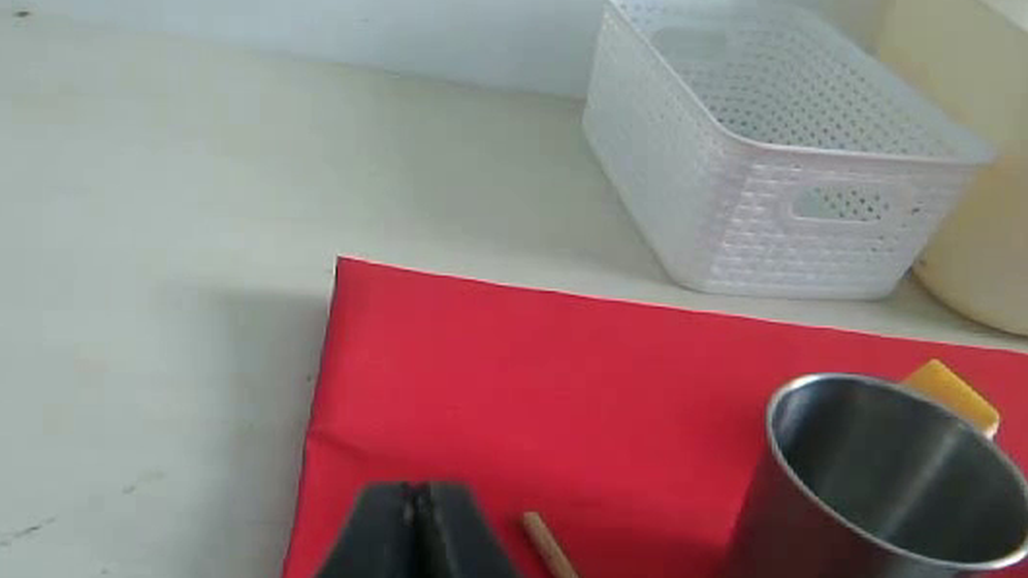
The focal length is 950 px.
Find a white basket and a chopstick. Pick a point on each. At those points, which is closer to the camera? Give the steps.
White basket: pixel (778, 167), depth ≈ 44.2 cm
Chopstick: pixel (551, 553), depth ≈ 33.0 cm
Depths: 33.0 < 44.2
Closer: chopstick
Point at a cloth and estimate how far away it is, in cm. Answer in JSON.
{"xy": [598, 414], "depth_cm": 38.9}
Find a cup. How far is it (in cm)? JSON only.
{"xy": [883, 505], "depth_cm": 32.0}
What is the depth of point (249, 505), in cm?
33.9
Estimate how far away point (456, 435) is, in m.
0.365
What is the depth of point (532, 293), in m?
0.428
